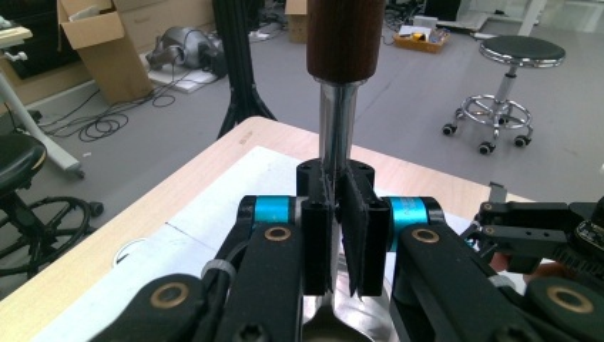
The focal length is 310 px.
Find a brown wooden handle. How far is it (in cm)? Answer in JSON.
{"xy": [345, 20], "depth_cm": 7.6}
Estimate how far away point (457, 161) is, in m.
1.47
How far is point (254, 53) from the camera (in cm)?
260.1
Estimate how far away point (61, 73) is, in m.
2.15
